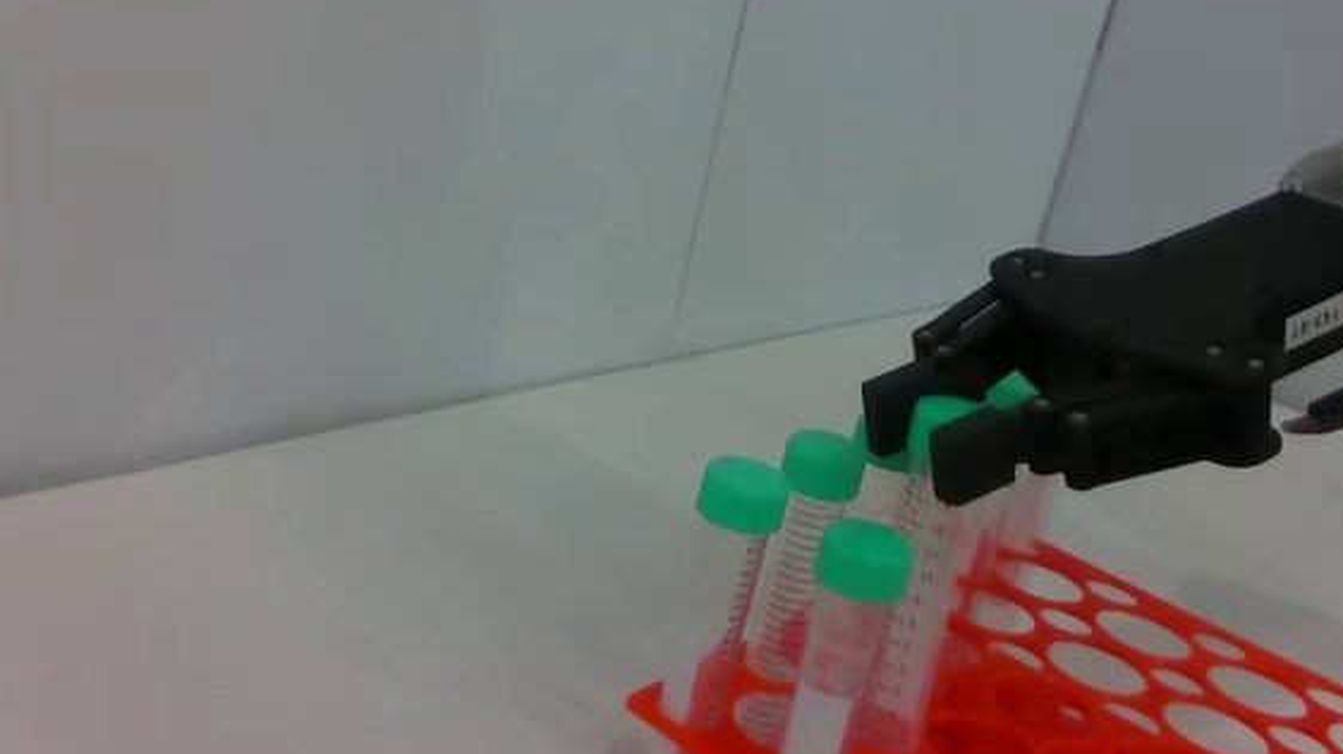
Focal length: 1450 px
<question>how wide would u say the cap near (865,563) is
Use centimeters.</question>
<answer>About 2.0 cm, judging by the image.</answer>
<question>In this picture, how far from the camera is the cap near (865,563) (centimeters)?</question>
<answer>Somewhere near 31.9 cm.</answer>
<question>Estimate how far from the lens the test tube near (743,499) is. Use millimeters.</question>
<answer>Around 339 mm.</answer>
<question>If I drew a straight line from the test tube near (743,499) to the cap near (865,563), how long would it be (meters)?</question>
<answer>0.034 m or so.</answer>
